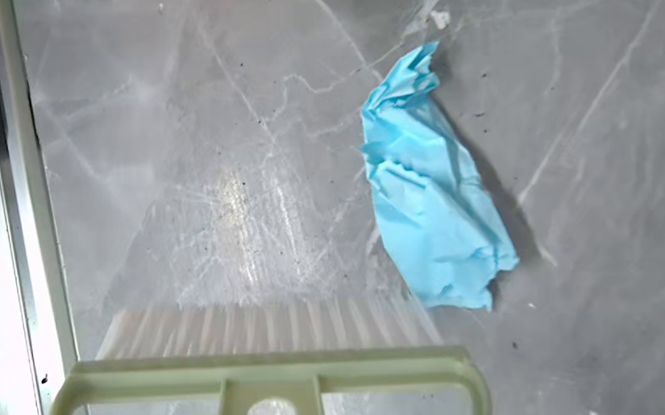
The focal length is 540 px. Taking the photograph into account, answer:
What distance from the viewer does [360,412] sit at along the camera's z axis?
209 mm

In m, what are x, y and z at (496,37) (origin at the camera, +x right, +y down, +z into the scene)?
(0.058, -0.058, 0.202)

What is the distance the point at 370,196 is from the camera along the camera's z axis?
21.2 cm

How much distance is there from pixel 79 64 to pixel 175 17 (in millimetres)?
57

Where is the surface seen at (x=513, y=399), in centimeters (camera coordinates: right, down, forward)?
(5.9, 6.0, 19.4)

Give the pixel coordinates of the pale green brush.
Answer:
(271, 379)

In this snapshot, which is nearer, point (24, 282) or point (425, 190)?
point (425, 190)

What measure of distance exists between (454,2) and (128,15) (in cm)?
14.9

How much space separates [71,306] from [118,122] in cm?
8.5

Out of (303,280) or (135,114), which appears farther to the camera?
(135,114)

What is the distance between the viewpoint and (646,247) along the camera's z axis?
0.185 meters

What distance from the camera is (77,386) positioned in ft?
0.358

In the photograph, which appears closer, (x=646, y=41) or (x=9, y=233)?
(x=646, y=41)

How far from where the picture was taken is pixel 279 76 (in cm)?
22.4

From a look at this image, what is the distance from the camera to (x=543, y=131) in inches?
7.71

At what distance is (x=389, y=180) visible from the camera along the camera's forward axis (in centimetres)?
18.9

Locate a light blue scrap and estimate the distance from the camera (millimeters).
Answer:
[431, 189], 181 millimeters

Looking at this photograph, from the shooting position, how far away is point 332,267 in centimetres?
21.4

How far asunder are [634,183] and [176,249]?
173 mm
